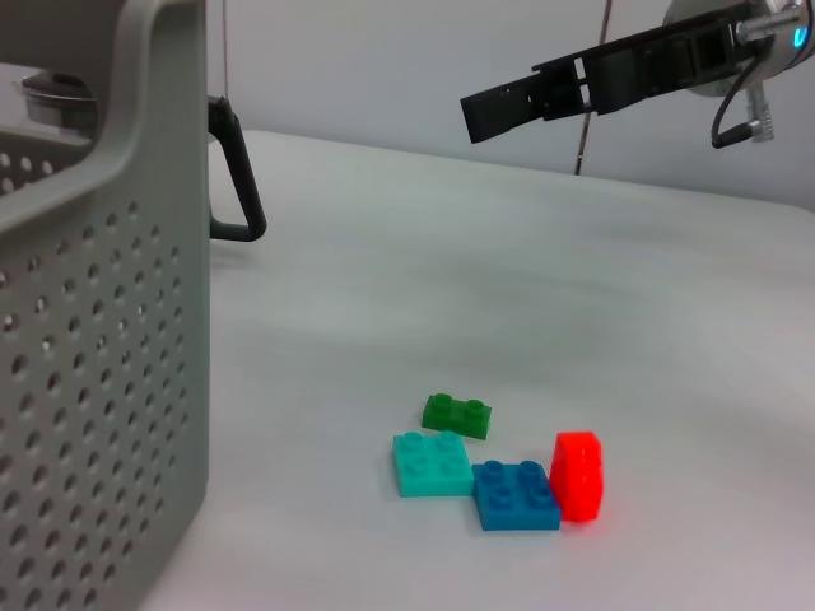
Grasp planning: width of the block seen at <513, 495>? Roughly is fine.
About 32 millimetres

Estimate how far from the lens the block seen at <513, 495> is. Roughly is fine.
About 319 millimetres

